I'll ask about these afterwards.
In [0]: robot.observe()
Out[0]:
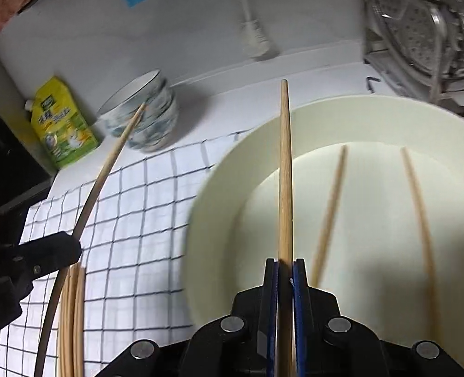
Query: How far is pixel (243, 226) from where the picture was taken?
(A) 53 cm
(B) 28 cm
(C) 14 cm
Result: B
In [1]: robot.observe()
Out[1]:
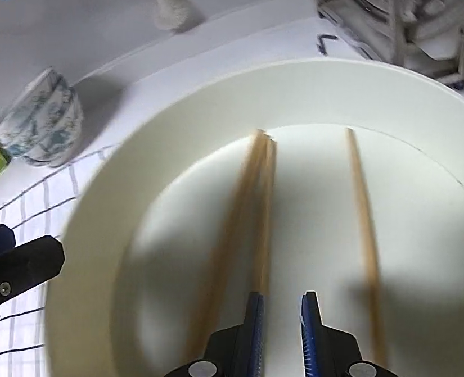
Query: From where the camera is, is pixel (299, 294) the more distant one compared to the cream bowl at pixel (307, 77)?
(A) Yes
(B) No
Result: B
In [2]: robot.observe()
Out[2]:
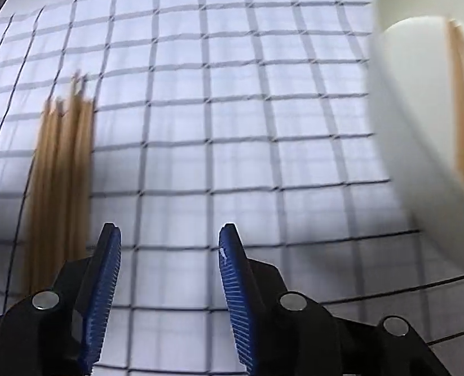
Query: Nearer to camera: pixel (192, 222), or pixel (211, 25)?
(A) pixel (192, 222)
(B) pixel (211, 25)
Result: A
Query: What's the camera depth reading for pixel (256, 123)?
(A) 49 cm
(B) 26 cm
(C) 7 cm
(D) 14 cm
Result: B
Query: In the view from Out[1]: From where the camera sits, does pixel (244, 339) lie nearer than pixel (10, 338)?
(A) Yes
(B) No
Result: A
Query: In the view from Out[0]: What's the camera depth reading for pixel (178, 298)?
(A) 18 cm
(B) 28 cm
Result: B
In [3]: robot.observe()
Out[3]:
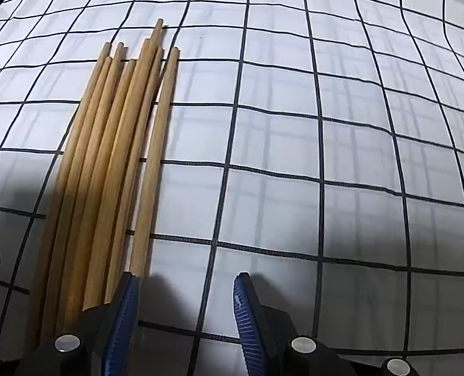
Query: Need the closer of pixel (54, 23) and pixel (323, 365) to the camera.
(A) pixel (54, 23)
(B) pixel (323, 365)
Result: B
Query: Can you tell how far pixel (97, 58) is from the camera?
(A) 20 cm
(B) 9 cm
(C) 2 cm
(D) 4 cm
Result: A
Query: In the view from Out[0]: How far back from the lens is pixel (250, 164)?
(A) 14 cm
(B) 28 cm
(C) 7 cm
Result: B
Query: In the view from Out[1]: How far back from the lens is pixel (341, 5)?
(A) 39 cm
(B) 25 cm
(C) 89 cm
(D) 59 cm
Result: A
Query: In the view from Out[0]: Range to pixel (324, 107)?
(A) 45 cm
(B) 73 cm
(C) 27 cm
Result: C
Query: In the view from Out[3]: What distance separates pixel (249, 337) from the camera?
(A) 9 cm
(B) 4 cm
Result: A
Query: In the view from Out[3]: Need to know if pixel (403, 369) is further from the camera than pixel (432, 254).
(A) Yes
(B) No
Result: B
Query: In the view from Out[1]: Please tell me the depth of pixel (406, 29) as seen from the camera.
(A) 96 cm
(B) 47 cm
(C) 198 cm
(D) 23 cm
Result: D
